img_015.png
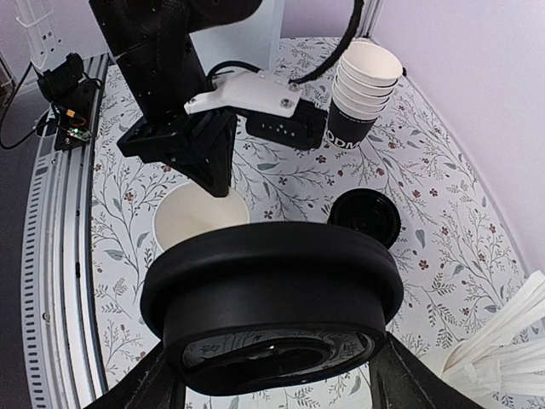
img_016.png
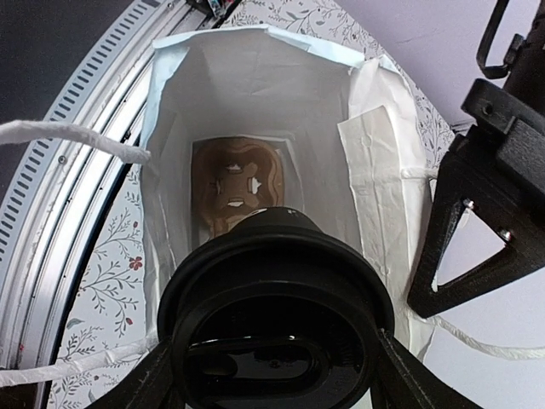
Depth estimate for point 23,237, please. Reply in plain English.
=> 26.2 centimetres.
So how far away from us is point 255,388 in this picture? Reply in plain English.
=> Point 255,388 sits about 8.7 centimetres away.
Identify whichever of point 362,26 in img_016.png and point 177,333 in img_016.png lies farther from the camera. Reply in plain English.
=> Point 362,26 in img_016.png lies farther out.
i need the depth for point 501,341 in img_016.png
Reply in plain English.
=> Close to 44.7 centimetres.
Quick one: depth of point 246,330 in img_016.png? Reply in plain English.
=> Approximately 8.3 centimetres.
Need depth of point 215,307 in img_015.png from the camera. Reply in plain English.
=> I'd estimate 6.3 centimetres.
